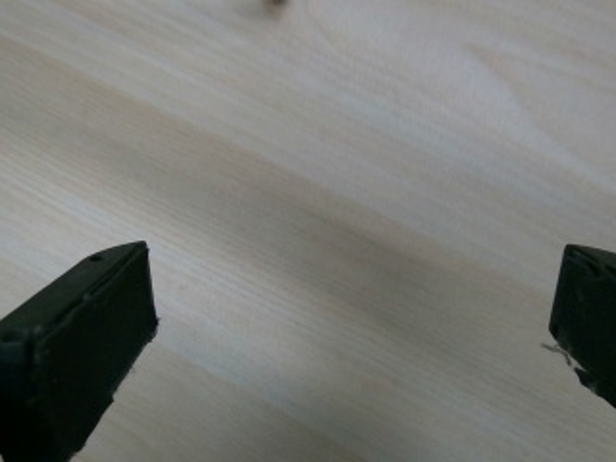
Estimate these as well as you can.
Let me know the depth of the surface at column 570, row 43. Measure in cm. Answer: 14.8 cm
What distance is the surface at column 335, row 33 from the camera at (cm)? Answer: 15.9 cm
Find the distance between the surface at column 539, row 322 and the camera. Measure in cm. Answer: 14.7 cm
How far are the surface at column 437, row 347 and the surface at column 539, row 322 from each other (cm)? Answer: 3.7 cm
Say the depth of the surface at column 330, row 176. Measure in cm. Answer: 15.7 cm
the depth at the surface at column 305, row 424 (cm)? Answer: 15.5 cm
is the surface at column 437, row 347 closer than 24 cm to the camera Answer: yes
